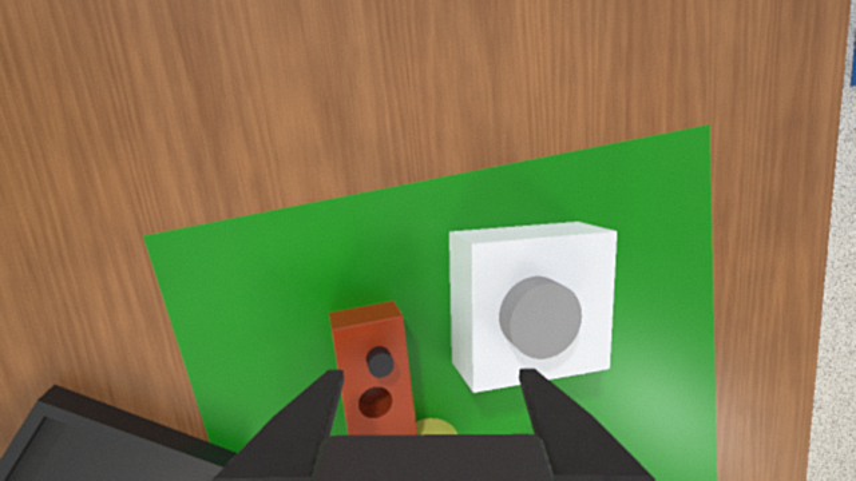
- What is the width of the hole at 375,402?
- 1.6 cm
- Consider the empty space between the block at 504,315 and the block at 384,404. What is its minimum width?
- 2.6 cm
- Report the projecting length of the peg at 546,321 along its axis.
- 1.2 cm
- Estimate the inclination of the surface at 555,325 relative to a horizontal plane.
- 0 deg
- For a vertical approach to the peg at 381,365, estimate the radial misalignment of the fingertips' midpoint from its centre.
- 1.7 cm
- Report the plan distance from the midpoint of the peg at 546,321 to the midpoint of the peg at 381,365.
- 7.2 cm
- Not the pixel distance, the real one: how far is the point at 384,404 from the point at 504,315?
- 7.2 cm
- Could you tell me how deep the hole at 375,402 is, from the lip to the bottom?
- 1.2 cm
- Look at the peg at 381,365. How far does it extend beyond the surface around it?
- 0.8 cm
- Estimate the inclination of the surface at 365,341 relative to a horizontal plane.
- 1 deg
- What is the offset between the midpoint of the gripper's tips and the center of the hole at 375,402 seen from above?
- 3.2 cm
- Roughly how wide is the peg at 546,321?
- 3.5 cm
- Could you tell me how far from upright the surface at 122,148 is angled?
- 90 deg
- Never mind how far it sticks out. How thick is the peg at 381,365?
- 1.1 cm
